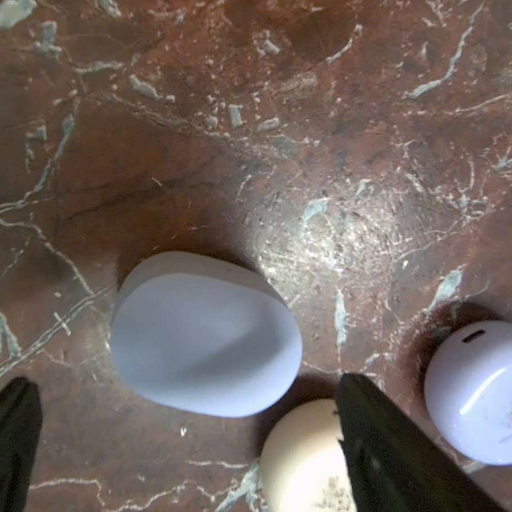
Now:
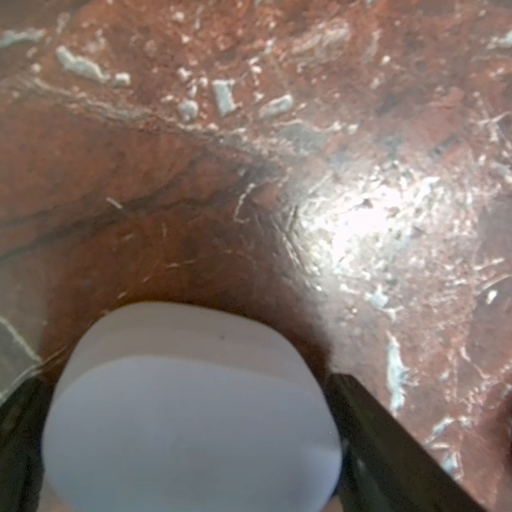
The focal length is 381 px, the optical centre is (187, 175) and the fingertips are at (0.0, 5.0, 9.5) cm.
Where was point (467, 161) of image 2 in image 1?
[389, 170]
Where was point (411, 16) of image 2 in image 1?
[355, 74]
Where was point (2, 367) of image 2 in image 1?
[64, 298]
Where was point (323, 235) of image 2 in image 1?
[295, 213]
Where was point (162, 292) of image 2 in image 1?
[184, 247]
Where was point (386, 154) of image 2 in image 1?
[337, 161]
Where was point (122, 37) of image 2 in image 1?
[172, 72]
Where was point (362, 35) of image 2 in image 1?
[324, 83]
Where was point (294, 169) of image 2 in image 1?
[277, 167]
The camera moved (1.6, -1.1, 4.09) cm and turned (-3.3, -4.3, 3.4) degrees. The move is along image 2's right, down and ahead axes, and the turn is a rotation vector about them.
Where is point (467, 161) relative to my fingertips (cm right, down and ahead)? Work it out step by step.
Same point in image 1: (389, 170)
Lens distortion: small
With the camera's turn undone = (389, 170) rotated by (3.3, 4.3, -3.4) degrees = (427, 134)
Parallax in x = 427 - 467 = -40 px
Pixels from centre = 427 - 187 = 240 px
Depth = (focal length · move right - pixels from centre · move ahead) / parallax = (381 · 1.6 - 240 · 4.09) / (-40) = (609.6 - 981.6) / (-40) = -372 / (-40) = 9.3 cm
Right of the camera = (x - centre x) · depth / focal length = (467 - 187) · 9.3 / 381 = 6.8 cm
Down from the camera = (y - centre y) · depth / focal length = (161 - 175) · 9.3 / 381 = -0.3 cm
Offset = (right, down, depth) - fingertips = (6.8, -0.3, 9.3) - (0.0, 5.0, 9.5) = (6.8, -5.3, -0.2) cm
Would the fingertips close on that exact spot? no
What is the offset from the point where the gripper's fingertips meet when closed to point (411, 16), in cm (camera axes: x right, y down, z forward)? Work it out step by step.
Same point in image 1: (355, 74)
Lens distortion: small
With the camera's turn undone = (355, 74) rotated by (3.3, 4.3, -3.4) degrees = (386, 35)
Parallax in x = 386 - 411 = -25 px
Pixels from centre = 386 - 187 = 199 px
Depth = (focal length · move right - pixels from centre · move ahead) / parallax = (381 · 1.6 - 199 · 4.09) / (-25) = (609.6 - 813.91) / (-25) = -204.31 / (-25) = 8.2 cm
Right of the camera ≈ 4.8 cm
Down from the camera ≈ -3.2 cm
Offset = (right, down, depth) - fingertips = (4.8, -3.2, 8.2) - (0.0, 5.0, 9.5) = (4.8, -8.2, -1.3) cm
Would the fingertips close on that exact spot? no
